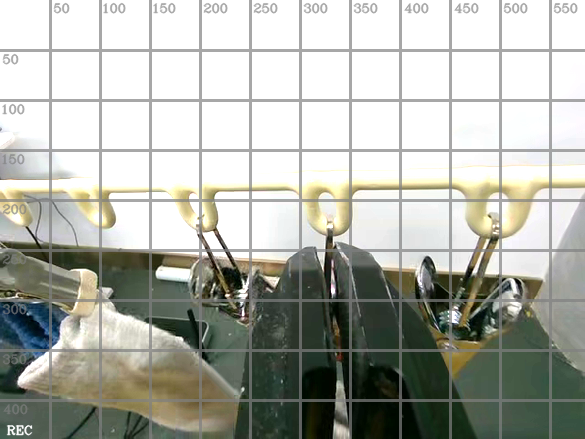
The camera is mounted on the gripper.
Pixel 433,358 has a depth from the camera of 65 mm.
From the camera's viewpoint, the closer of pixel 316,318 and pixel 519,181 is pixel 316,318.
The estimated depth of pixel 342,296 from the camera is 80 mm.
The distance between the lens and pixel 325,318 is 68 mm.
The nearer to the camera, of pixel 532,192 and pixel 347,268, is pixel 347,268.
